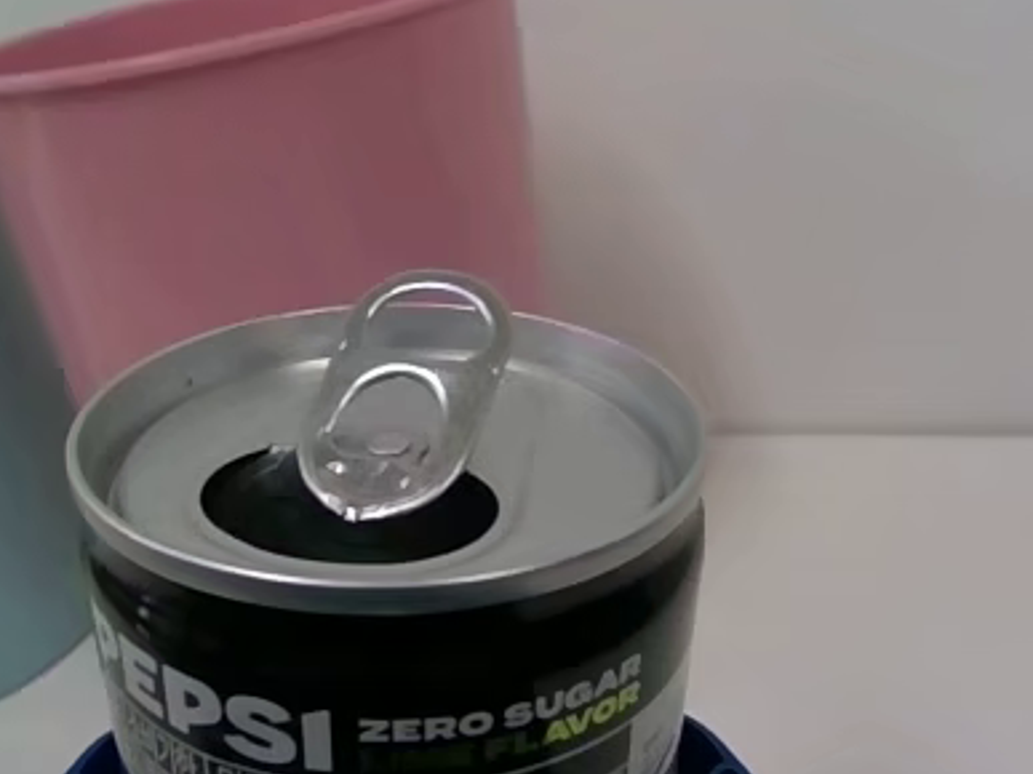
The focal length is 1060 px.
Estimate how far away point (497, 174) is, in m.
0.268
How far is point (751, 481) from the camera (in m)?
0.422
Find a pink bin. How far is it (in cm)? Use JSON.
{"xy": [137, 182], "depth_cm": 23.3}
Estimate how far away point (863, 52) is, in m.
0.361
